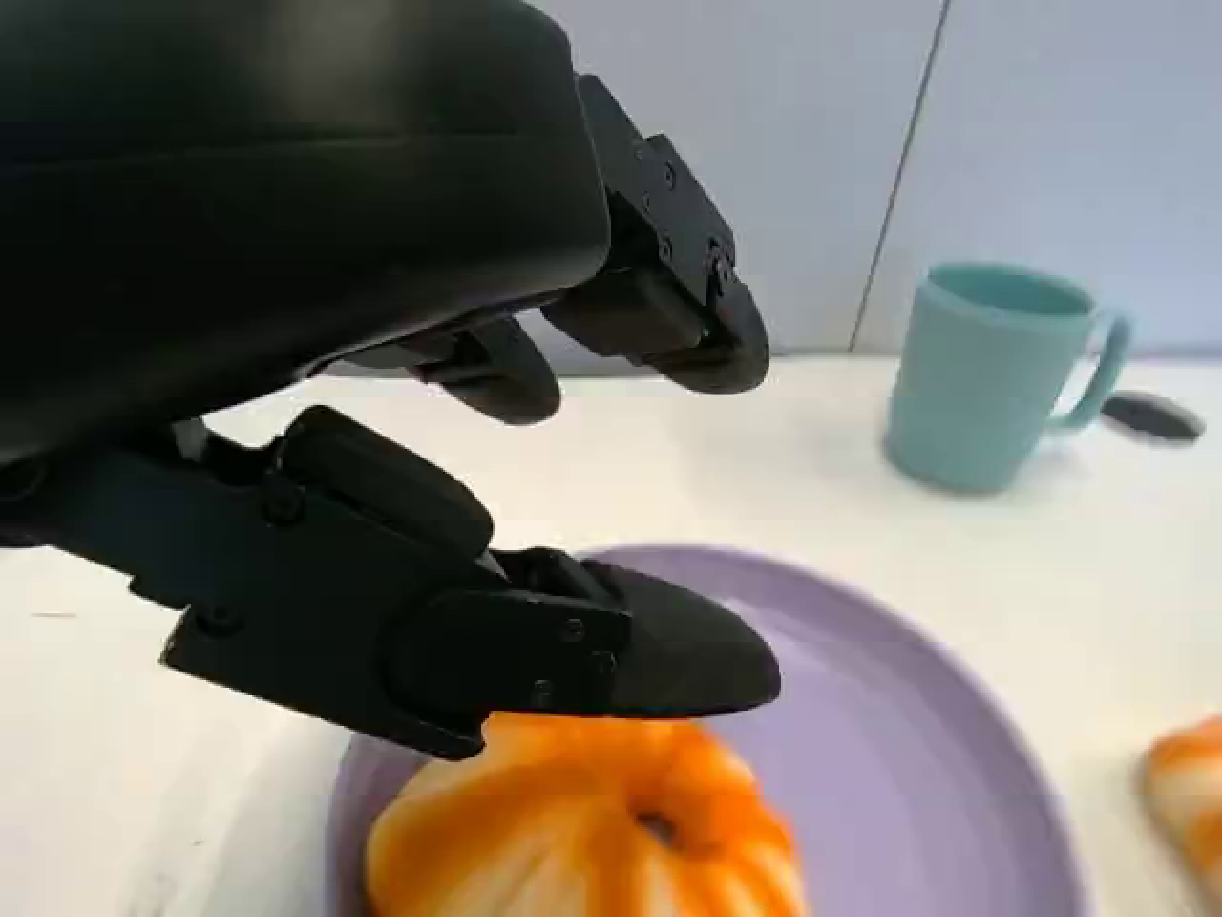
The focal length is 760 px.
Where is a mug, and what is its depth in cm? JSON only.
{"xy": [993, 373], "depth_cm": 31.8}
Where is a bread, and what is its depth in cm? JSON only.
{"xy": [594, 841], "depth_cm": 17.4}
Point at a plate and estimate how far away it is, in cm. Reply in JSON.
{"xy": [936, 767], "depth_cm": 22.8}
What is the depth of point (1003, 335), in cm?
30.6
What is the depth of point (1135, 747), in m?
0.246
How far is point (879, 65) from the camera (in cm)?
37.8
